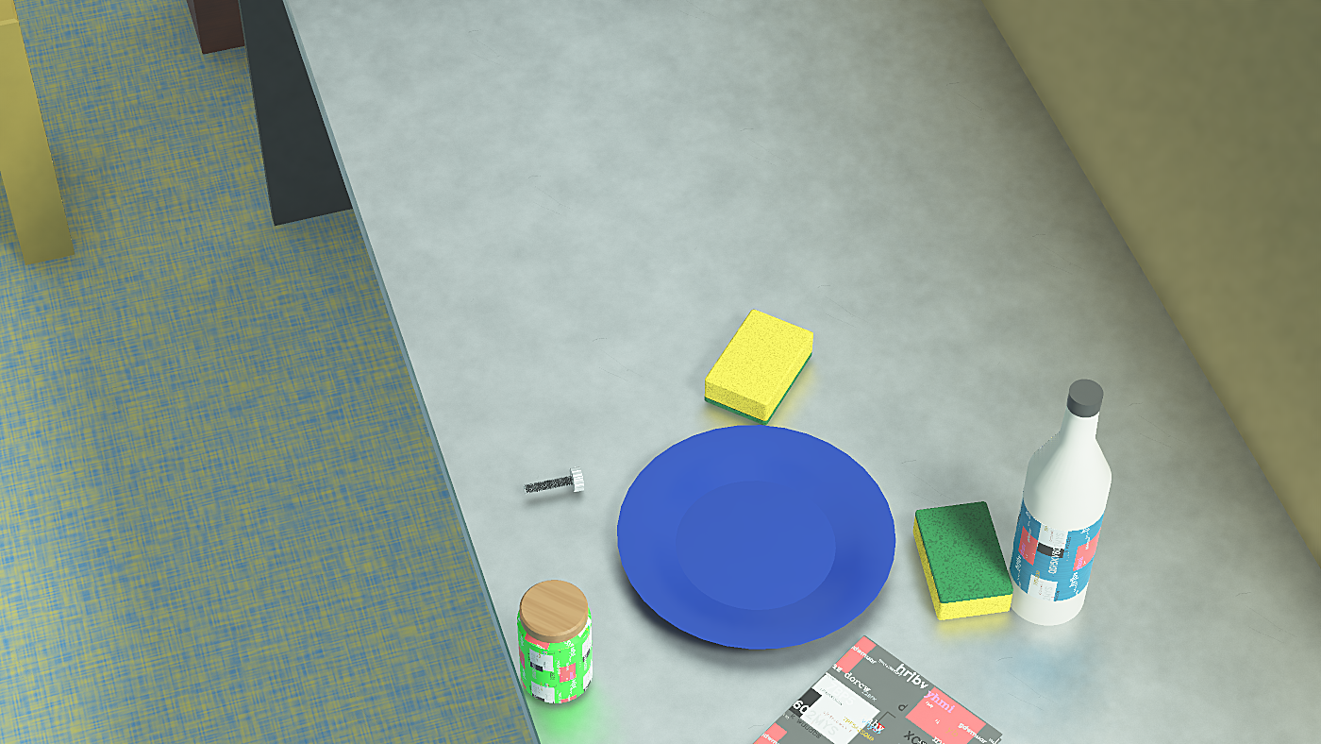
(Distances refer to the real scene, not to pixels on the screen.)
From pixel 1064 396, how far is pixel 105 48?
6.740 feet

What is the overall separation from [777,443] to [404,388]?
3.958 feet

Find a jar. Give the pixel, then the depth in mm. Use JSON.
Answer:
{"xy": [555, 641], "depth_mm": 2320}

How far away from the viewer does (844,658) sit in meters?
2.42

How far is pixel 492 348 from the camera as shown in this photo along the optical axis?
105.47 inches

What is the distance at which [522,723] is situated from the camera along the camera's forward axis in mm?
3323

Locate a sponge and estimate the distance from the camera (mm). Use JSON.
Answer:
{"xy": [962, 561], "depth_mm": 2465}

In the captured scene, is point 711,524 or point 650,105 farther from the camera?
point 650,105

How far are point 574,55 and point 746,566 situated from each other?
748 mm

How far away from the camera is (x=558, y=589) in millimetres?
2344

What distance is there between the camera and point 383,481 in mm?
3576

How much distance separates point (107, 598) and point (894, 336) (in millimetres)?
1281

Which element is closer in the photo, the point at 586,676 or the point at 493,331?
the point at 586,676

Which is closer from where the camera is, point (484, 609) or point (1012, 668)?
point (1012, 668)

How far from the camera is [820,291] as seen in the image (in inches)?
107.64

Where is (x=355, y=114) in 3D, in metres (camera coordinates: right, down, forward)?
(-0.343, -0.289, 2.901)

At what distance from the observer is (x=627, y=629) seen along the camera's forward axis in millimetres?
2453

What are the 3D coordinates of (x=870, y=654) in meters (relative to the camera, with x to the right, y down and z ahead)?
(0.197, 0.265, 2.424)

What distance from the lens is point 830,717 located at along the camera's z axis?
2380mm
